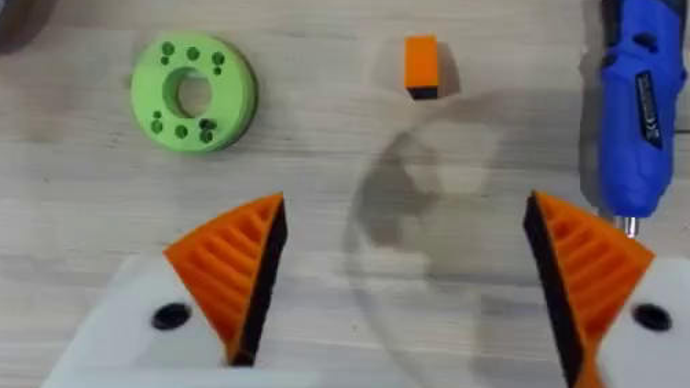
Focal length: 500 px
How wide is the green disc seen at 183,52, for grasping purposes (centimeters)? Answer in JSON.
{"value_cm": 9.2}
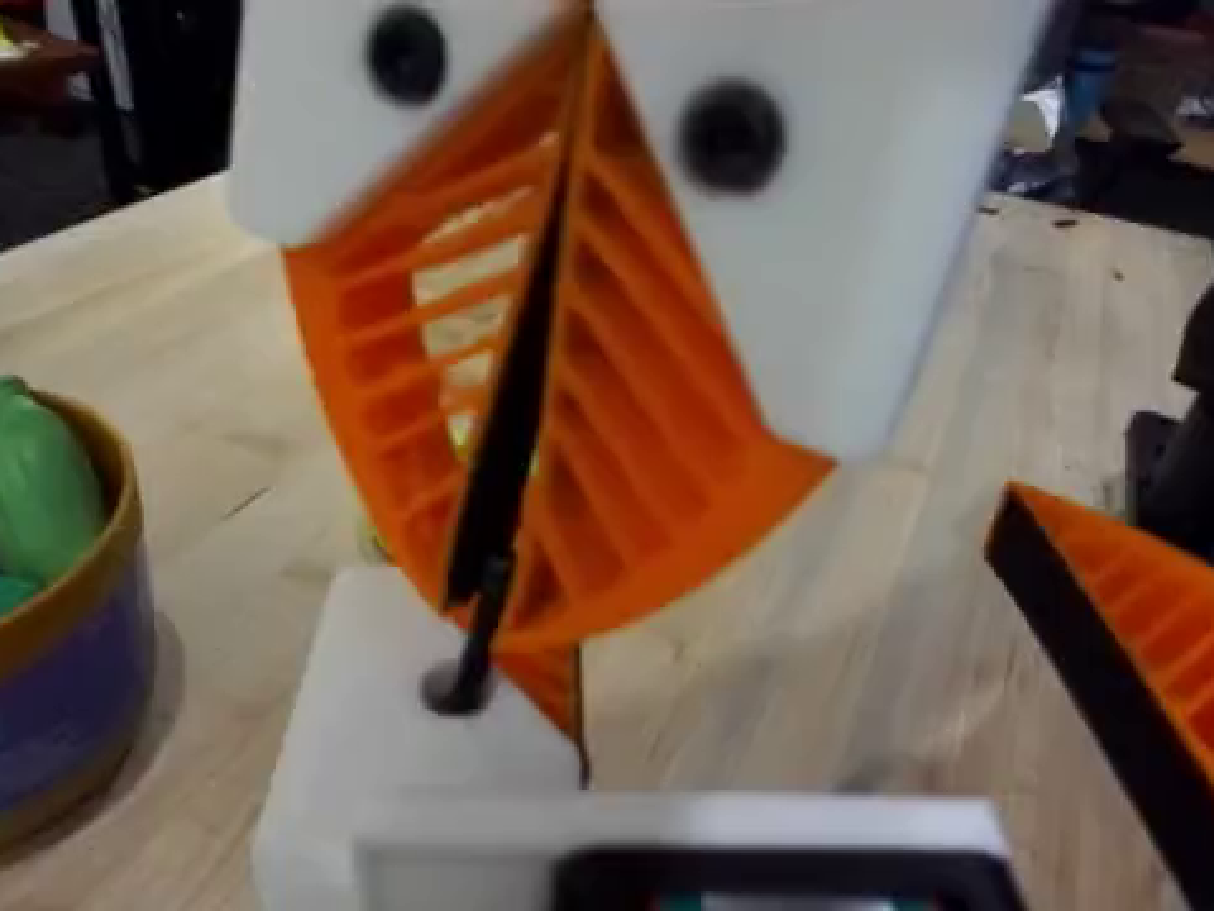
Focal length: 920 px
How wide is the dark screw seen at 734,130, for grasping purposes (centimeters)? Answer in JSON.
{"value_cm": 1.2}
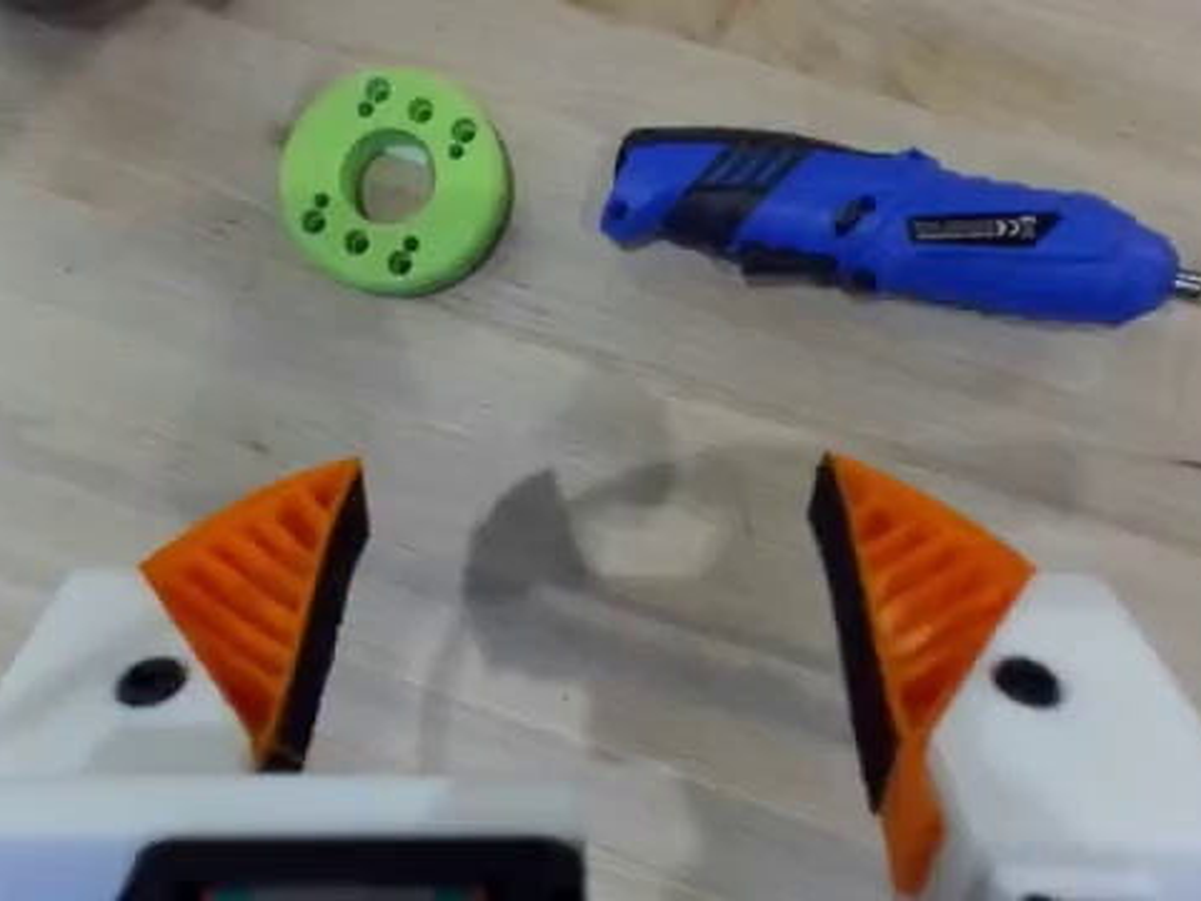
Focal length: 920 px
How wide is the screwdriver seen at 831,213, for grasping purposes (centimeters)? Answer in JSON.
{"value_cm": 5.0}
